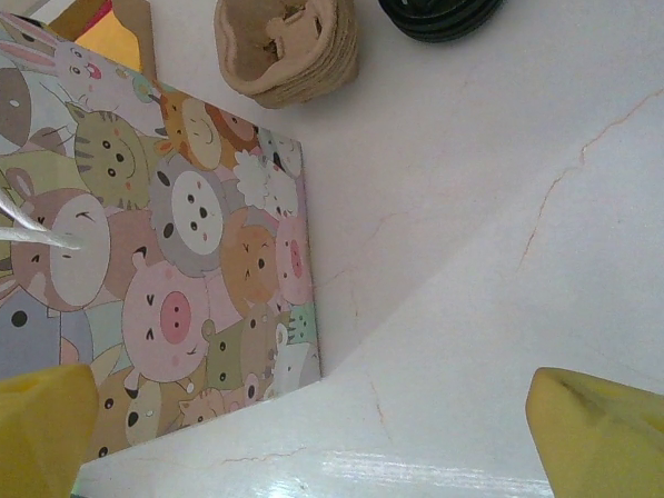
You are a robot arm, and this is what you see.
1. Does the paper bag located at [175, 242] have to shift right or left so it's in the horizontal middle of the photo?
Right.
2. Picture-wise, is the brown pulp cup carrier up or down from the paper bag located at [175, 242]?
Up.
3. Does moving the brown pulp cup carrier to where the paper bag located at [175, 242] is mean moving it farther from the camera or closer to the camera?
Closer.
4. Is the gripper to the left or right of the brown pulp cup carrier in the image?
Right.
